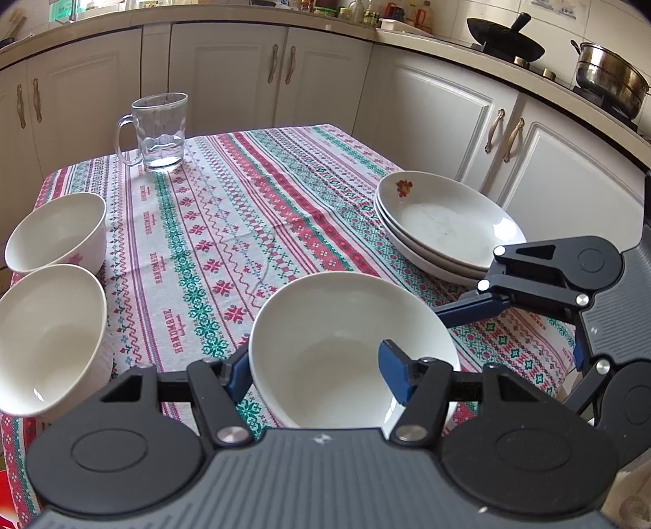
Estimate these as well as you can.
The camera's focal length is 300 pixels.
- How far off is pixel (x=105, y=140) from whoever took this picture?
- About 27.0 in.
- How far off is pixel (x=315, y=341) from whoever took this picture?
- About 6.8 in.
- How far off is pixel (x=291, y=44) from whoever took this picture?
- About 31.4 in.
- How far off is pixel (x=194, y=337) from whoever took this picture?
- About 7.9 in.
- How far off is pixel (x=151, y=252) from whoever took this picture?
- About 9.8 in.
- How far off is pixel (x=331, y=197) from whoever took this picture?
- About 14.4 in.
